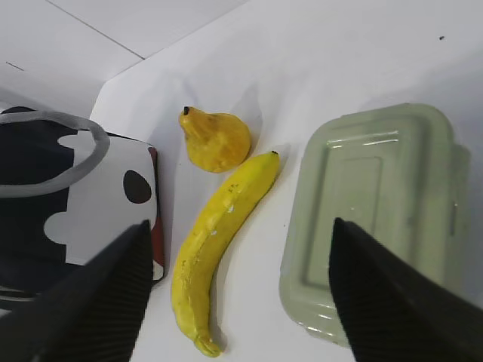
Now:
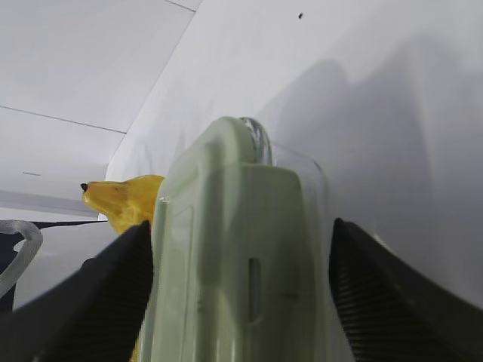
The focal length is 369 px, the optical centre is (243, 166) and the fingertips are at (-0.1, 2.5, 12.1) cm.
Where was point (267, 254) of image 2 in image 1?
[459, 200]
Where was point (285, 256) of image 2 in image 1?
[464, 204]
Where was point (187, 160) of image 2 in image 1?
[365, 122]
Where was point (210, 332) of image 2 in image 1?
[416, 238]
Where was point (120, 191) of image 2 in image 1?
[212, 122]
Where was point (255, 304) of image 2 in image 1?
[454, 226]
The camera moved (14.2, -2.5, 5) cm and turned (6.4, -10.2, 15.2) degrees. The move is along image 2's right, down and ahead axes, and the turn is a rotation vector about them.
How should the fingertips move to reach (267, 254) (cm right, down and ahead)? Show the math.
In image 1: (459, 200)
Lens distortion: small
With the camera's turn undone = (459, 200) rotated by (-6.4, 10.2, -15.2) degrees = (568, 173)
Parallax in x = 568 - 267 = 301 px
Pixels from centre = 568 - 243 = 325 px
Depth = (focal length * move right - pixels from centre * move ahead) / parallax = (369 * 14.2 - 325 * 5) / 301 = (5239.8 - 1625) / 301 = 3614.8 / 301 = 12.0 cm
Right of the camera = (x - centre x) * depth / focal length = (267 - 243) * 12.0 / 369 = 0.8 cm
Down from the camera = (y - centre y) * depth / focal length = (254 - 166) * 12.0 / 369 = 2.9 cm
From the fingertips = (right, down, depth) - fingertips = (0.8, 2.9, 12.0) - (-0.1, 2.5, 12.1) = (0.9, 0.4, -0.1) cm
Would the fingertips close on that exact spot? yes
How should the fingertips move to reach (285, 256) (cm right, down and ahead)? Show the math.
In image 1: (464, 204)
Lens distortion: small
With the camera's turn undone = (464, 204) rotated by (-6.4, 10.2, -15.2) degrees = (576, 176)
Parallax in x = 576 - 285 = 291 px
Pixels from centre = 576 - 243 = 333 px
Depth = (focal length * move right - pixels from centre * move ahead) / parallax = (369 * 14.2 - 333 * 5) / 291 = (5239.8 - 1665) / 291 = 3574.8 / 291 = 12.3 cm
Right of the camera = (x - centre x) * depth / focal length = (285 - 243) * 12.3 / 369 = 1.4 cm
Down from the camera = (y - centre y) * depth / focal length = (256 - 166) * 12.3 / 369 = 3.0 cm
From the fingertips = (right, down, depth) - fingertips = (1.4, 3.0, 12.3) - (-0.1, 2.5, 12.1) = (1.5, 0.5, 0.2) cm
Would the fingertips close on that exact spot? yes
